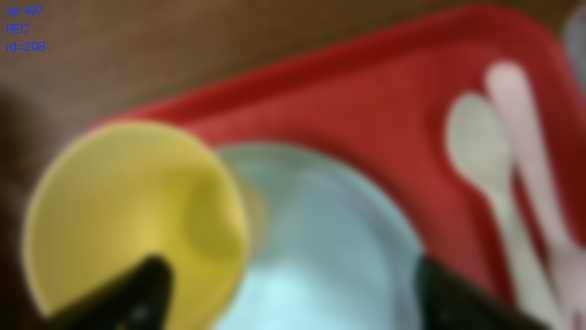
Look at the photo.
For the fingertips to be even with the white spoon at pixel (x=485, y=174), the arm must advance 7 centimetres.
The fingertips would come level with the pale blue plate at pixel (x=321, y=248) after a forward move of 6 centimetres.
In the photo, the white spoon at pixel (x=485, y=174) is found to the right of the gripper.
